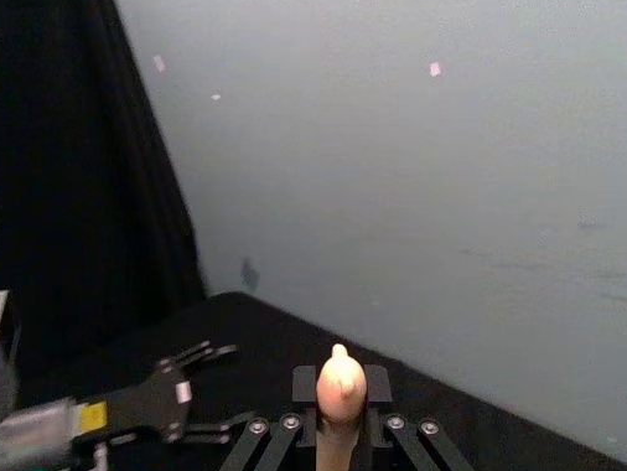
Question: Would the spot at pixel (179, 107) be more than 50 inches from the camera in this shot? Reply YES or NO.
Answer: NO

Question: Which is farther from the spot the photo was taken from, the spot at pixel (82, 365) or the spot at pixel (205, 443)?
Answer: the spot at pixel (82, 365)

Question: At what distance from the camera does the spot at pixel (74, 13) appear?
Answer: 35.7 inches

